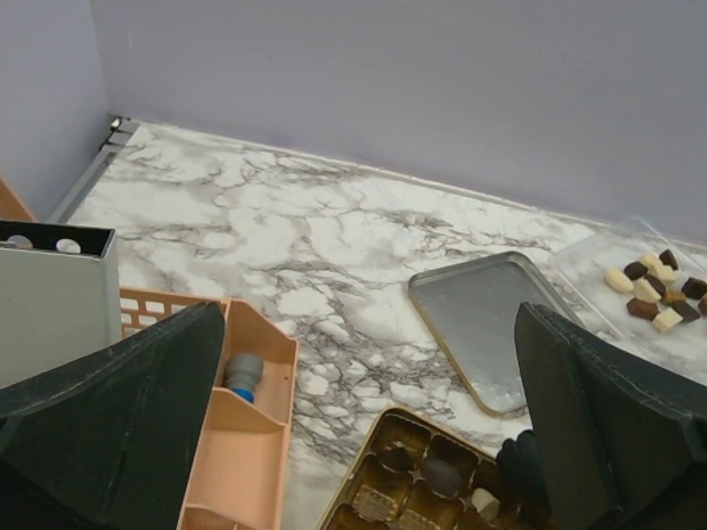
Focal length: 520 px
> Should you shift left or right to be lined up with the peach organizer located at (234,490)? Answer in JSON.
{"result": "left"}
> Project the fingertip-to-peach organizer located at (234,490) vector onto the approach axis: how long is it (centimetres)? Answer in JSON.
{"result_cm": 3.1}
